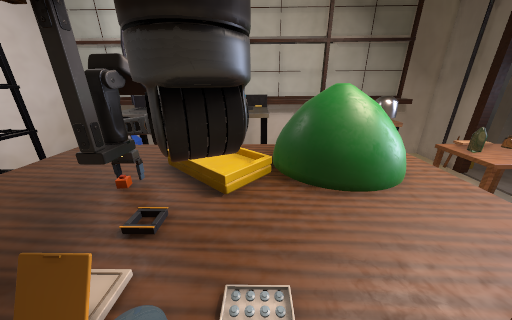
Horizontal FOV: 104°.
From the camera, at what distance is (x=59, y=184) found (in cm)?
91.5

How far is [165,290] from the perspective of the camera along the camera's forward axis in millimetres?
445

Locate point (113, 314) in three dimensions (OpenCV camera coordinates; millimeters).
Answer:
(-281, 305, 399)

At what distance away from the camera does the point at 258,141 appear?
3602mm

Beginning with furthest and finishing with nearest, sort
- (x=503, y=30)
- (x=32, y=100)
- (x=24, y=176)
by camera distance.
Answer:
(x=32, y=100)
(x=503, y=30)
(x=24, y=176)

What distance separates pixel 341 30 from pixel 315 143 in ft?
9.61

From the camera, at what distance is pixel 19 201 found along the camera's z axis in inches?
30.91

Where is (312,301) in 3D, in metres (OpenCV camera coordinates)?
(0.118, 0.294, 0.420)

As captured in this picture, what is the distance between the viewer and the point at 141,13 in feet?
0.60

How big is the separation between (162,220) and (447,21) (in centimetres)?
439.5

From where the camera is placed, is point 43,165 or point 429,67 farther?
point 429,67

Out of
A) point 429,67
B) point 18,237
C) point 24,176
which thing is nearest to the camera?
point 18,237

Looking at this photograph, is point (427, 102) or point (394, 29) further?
point (427, 102)

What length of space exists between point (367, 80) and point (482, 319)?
3.46 meters

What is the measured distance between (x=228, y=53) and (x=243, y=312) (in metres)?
0.45

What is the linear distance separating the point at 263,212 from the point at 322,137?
414mm

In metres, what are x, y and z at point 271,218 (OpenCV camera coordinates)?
(0.052, 0.196, 0.677)

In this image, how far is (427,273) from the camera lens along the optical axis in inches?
18.89

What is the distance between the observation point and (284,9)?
9.409 ft

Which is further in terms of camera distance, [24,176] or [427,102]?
[427,102]

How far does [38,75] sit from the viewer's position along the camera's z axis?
9.552 ft

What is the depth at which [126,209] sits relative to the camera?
2.398 ft

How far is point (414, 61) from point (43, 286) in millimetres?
4298
